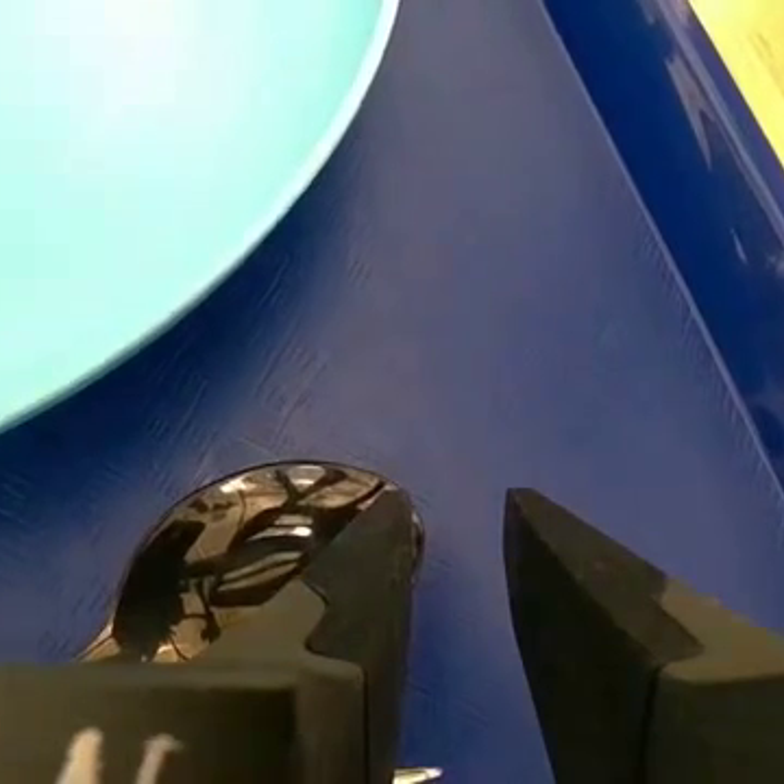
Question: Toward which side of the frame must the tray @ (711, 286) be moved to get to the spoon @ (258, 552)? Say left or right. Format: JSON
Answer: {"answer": "left"}

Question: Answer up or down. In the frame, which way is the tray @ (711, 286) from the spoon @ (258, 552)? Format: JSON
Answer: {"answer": "up"}

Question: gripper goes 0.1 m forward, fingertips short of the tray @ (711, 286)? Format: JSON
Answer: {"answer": false}

